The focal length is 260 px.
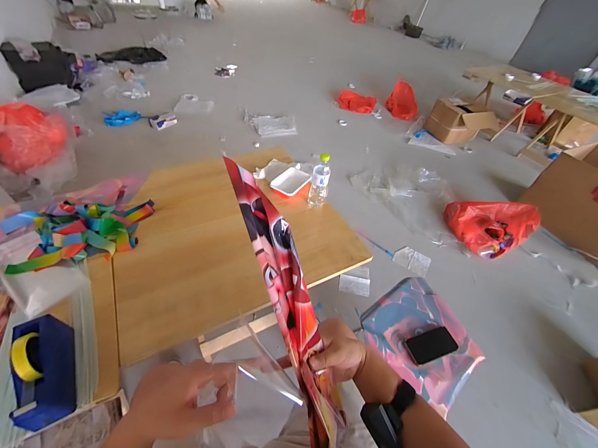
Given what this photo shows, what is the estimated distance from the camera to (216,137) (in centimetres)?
254.9

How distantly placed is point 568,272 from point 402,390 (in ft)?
5.609

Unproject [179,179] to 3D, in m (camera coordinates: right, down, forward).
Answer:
(-0.500, -0.184, 1.086)

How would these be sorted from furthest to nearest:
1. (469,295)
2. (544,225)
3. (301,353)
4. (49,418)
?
(544,225) → (469,295) → (49,418) → (301,353)

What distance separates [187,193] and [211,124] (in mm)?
1874

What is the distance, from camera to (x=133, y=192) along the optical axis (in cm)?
109.8

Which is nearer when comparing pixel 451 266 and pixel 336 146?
pixel 451 266

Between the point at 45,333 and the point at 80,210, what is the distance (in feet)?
1.564

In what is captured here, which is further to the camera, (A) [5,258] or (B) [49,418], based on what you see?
(A) [5,258]

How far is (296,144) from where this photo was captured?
7.537 ft

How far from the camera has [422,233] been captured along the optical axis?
1773 mm

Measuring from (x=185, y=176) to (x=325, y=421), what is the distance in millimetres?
1000

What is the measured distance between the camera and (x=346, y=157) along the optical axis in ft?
7.502

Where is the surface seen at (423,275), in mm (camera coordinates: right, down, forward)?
(729, 301, 1528)

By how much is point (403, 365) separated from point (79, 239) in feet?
3.693

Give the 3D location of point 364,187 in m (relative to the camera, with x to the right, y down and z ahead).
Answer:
(0.522, -0.292, 2.069)

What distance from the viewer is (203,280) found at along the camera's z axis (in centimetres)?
81.9

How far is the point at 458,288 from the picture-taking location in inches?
63.64

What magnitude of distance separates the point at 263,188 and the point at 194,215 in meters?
0.306

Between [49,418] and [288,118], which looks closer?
[49,418]

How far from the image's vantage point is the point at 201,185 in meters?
1.086

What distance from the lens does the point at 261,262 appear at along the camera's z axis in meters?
0.397

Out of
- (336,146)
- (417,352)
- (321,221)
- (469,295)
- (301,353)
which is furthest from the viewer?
(336,146)
